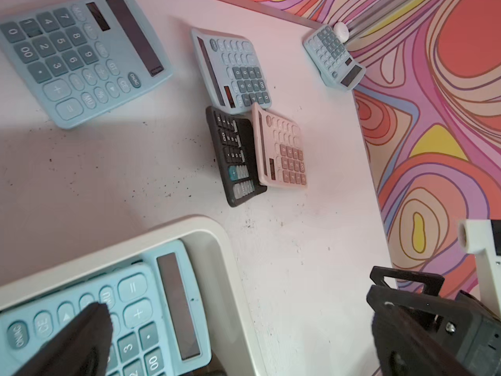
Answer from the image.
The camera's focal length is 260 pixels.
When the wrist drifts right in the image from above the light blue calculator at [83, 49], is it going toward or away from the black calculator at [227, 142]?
toward
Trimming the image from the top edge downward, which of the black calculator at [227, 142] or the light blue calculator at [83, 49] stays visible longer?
the black calculator
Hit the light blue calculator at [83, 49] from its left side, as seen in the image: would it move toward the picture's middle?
yes
